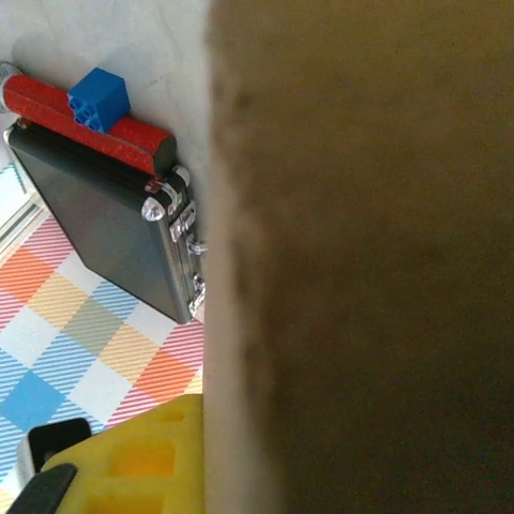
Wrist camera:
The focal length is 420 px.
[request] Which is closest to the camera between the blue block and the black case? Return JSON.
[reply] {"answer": "blue block"}
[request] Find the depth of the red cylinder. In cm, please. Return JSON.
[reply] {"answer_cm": 39.7}
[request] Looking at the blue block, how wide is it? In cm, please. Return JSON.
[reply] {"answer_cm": 5.4}
